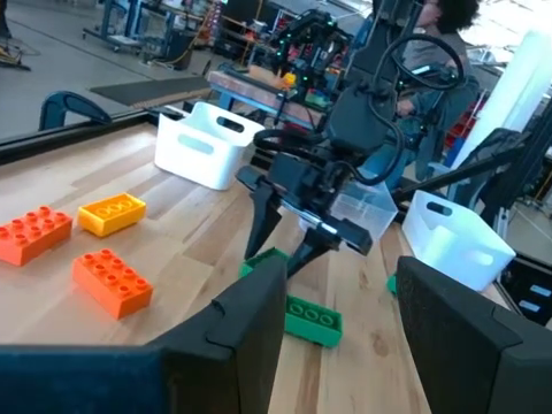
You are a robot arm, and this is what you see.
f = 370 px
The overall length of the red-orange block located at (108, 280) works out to 69 millimetres.
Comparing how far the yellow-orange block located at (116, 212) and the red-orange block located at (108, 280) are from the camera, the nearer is the red-orange block.
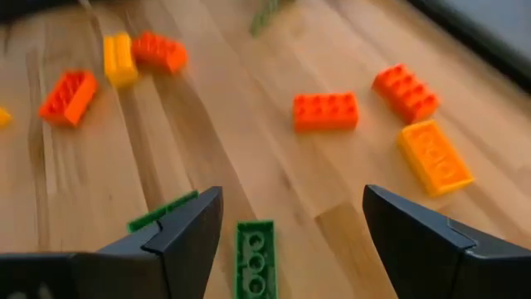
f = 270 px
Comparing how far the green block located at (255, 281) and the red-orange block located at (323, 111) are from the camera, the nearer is the green block.
